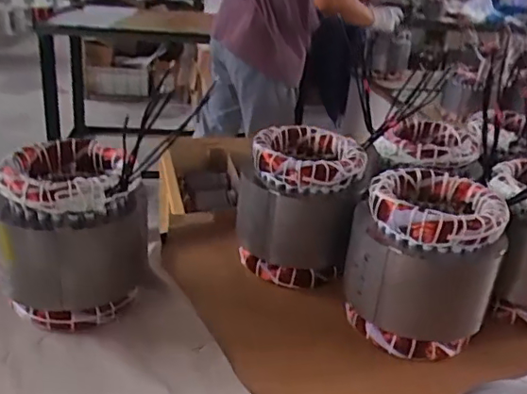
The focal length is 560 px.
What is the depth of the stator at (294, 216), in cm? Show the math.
Endpoints: (302, 125), (302, 288)
True span ~ 20.3 cm
Apparent span = 288 - 125 = 163 px
Depth = focal length * true span / apparent span = 560 * 20.3 / 163 = 69.7 cm
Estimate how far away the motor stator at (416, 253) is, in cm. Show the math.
Endpoints: (426, 168), (426, 359)
True span ~ 20.2 cm
Apparent span = 359 - 168 = 191 px
Depth = focal length * true span / apparent span = 560 * 20.2 / 191 = 59.2 cm
